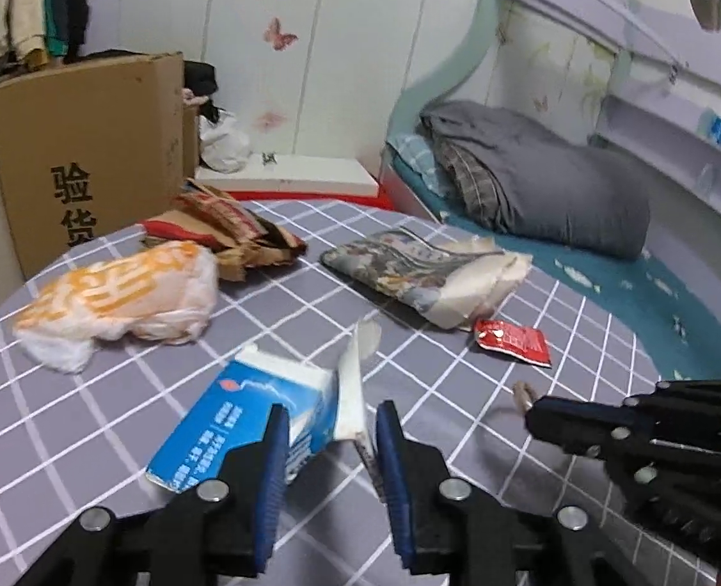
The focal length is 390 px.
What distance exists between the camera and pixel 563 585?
50 mm

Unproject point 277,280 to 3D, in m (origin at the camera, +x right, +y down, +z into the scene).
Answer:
(-0.061, -0.009, 0.286)

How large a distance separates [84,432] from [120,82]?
770mm

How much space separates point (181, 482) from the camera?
117mm

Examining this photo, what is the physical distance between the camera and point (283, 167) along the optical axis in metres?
1.37

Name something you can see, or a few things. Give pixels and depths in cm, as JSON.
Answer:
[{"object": "grey checked table", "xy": [70, 400], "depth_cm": 16.4}, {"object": "cardboard box", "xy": [91, 151], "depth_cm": 67.7}, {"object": "grey duvet", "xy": [538, 183], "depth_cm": 109.1}]

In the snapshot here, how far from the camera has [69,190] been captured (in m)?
0.71

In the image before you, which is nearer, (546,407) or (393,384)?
(546,407)

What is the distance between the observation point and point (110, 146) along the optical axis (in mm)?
691

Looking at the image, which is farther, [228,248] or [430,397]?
[228,248]

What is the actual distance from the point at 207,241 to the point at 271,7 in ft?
4.49

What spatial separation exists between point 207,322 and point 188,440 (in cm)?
11.8

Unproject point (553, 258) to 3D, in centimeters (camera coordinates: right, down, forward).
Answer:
(59.7, -11.2, 111.6)

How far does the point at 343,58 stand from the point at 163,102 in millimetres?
854

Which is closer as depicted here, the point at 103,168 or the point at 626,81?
the point at 103,168

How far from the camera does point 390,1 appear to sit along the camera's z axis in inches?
47.92

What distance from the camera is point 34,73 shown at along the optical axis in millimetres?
578

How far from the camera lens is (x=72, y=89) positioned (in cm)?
57.7
